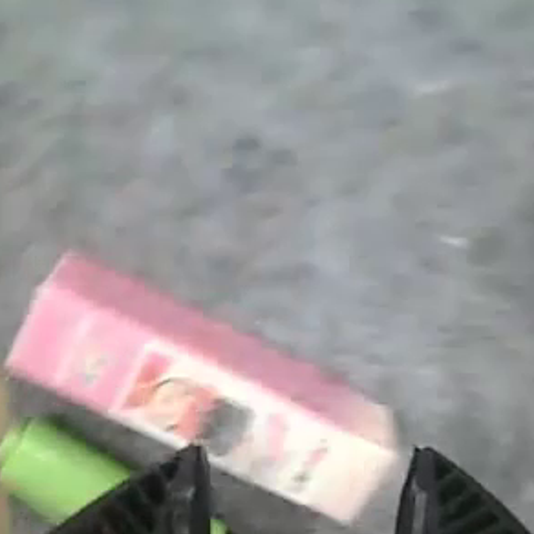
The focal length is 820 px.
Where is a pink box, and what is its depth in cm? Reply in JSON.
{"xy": [207, 390], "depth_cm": 12.5}
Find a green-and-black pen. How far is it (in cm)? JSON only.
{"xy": [72, 463], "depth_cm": 14.6}
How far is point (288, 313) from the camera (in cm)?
13.5
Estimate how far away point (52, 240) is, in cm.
13.0
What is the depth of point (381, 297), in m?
0.13
